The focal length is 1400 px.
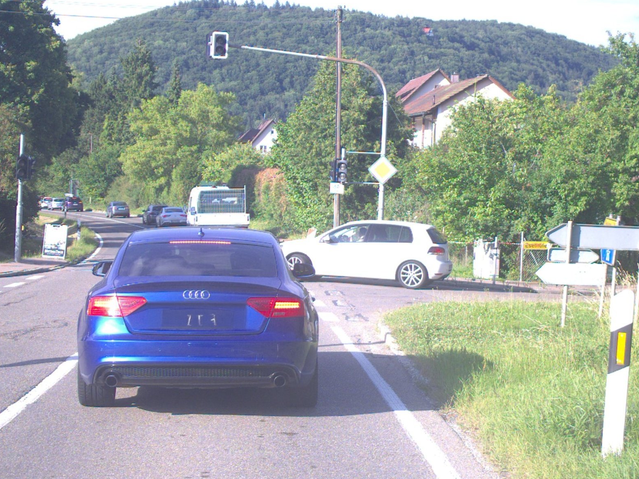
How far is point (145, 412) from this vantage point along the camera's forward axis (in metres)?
10.4

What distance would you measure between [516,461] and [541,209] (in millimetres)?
27729

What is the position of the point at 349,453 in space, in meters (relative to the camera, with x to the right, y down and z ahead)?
(0.19, 1.37, 9.05)

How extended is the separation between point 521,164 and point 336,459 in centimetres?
2863

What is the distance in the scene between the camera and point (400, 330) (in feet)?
56.7

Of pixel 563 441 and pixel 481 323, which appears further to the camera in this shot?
pixel 481 323

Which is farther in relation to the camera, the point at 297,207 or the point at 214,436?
the point at 297,207

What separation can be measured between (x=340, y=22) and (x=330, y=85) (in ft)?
13.4

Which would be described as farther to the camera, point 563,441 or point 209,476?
point 563,441

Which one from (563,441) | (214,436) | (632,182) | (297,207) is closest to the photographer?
(563,441)

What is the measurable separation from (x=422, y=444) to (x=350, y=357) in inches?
229

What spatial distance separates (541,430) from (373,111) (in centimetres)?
5275

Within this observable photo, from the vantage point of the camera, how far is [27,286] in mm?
29308

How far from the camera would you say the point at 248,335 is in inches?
386

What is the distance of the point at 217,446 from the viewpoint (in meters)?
9.16

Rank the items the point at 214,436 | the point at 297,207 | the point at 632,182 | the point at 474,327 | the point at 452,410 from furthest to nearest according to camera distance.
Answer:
the point at 297,207
the point at 632,182
the point at 474,327
the point at 452,410
the point at 214,436

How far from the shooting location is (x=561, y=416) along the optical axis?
356 inches

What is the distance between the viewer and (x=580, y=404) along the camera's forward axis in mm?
9587

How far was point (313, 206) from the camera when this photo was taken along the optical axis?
220 feet

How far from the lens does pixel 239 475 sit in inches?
319

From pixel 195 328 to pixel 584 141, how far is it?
27.4 meters

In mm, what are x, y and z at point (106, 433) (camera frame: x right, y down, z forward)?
(-1459, 1321, 9610)

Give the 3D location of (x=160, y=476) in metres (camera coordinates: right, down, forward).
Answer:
(-0.93, 1.37, 8.16)
